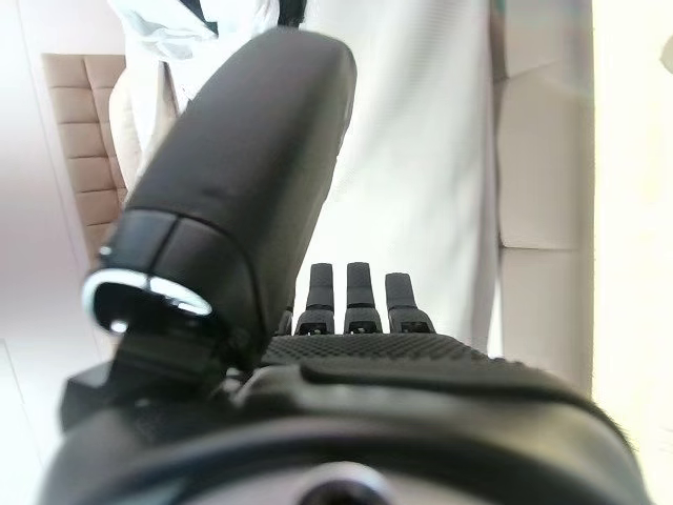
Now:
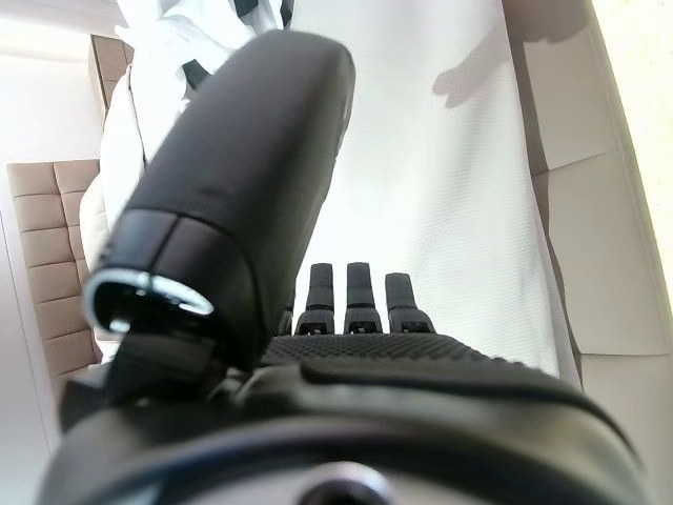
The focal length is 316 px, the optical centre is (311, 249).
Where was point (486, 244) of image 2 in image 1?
[432, 137]
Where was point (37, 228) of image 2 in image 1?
[72, 122]
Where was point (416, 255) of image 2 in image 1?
[373, 142]
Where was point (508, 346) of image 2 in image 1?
[436, 226]
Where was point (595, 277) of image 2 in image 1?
[530, 178]
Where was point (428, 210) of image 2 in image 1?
[387, 101]
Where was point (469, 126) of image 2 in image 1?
[435, 21]
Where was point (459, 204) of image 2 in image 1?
[414, 97]
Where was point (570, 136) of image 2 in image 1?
[537, 40]
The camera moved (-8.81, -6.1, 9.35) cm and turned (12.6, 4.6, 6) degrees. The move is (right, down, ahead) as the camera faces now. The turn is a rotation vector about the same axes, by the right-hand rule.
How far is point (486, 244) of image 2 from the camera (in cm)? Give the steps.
Same point in image 1: (432, 137)
Lens distortion: small
Without the rotation = (432, 137) rotated by (-12.6, -4.6, -6) degrees = (390, 203)
Disparity in x = 390 - 486 = -96 px
Pixels from centre = 390 - 311 = 79 px
Depth = (focal length * move right - pixels from centre * move ahead) / disparity = (316 * (-8.81) - 79 * 9.35) / (-96) = (-2783.96 - 738.65) / (-96) = -3522.61 / (-96) = 36.7 cm
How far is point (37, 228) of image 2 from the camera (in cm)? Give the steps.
Same point in image 1: (72, 122)
Lens distortion: small
Without the rotation = (72, 122) rotated by (-12.6, -4.6, -6) degrees = (36, 218)
Disparity in y = 218 - 228 = -10 px
Pixels from centre = 218 - 249 = -31 px
Depth = (focal length * move down - pixels from centre * move ahead) / disparity = (316 * (-6.1) - (-31) * 9.35) / (-10) = (-1927.6 - (-289.85)) / (-10) = -1637.75 / (-10) = 163.8 cm
